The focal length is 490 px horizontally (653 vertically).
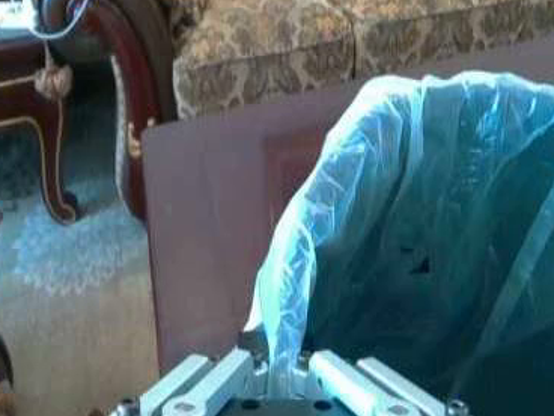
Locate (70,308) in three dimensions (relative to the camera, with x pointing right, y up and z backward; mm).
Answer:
(-541, -196, -1261)

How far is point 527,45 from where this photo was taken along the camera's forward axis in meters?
1.092

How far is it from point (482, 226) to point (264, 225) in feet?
1.641

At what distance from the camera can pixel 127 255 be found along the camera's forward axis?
1.386m

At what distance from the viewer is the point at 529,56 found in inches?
41.51

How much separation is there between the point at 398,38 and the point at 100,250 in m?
0.968

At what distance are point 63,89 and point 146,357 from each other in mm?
575

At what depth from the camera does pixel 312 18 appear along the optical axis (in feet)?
4.546

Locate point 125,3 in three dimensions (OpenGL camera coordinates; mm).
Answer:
(-386, 391, -1218)

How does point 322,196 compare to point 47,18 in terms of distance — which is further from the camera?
point 47,18

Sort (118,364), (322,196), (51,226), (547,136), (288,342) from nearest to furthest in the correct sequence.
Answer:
(288,342) < (322,196) < (547,136) < (118,364) < (51,226)

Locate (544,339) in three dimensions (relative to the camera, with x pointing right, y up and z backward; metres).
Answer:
(0.143, -0.053, -0.271)

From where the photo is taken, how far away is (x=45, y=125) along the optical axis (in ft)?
4.384

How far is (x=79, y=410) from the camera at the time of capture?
3.572 feet

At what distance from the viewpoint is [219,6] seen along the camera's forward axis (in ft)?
4.739

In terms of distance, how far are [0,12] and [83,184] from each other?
46.9 centimetres

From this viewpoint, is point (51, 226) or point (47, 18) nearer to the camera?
point (47, 18)

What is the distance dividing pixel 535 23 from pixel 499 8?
14.4cm

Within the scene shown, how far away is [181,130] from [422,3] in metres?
0.839

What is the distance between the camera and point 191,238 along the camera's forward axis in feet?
2.396

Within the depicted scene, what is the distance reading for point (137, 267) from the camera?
4.446ft

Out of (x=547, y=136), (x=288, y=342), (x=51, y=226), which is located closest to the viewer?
(x=288, y=342)

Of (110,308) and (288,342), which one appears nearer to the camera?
(288,342)
